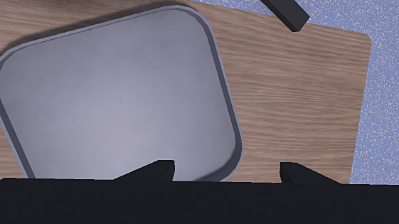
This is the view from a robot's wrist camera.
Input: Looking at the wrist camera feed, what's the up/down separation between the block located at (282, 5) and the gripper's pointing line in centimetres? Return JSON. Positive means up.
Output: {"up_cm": 8.6}
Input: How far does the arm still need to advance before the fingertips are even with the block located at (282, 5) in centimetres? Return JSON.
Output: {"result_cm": 29.5}
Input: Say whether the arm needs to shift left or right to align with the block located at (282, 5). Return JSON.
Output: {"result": "right"}
